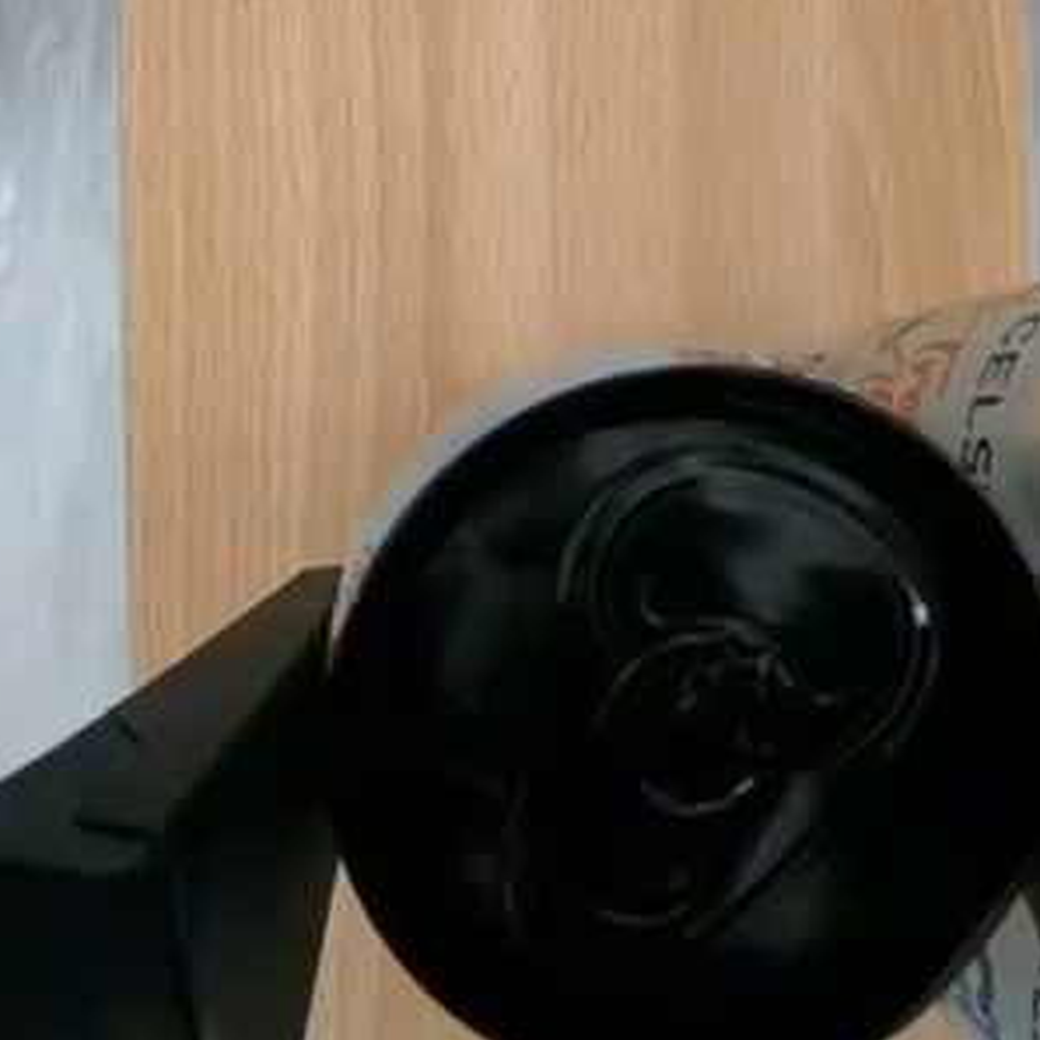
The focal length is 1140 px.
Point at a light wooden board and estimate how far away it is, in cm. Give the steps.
Position in the image: (576, 75)
Opposite edges: (128, 245), (1024, 234)
Size in pixels = sqrt((1024 - 128)^2 + (245 - 234)^2) = 896 px
True size ≈ 19.2 cm
Distance from the camera = focal length * true size / size in pixels = 1140 * 19.2 / 896 = 24.4 cm
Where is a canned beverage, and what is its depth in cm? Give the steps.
Position in the image: (691, 779)
Opposite edges: (334, 714), (1006, 714)
Size in pixels = 1006 - 334 = 672 px
True size ≈ 5.0 cm
Distance from the camera = focal length * true size / size in pixels = 1140 * 5.0 / 672 = 8.5 cm
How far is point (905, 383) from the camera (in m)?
0.17
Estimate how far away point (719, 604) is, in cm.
8.4
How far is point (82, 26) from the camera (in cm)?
27.1
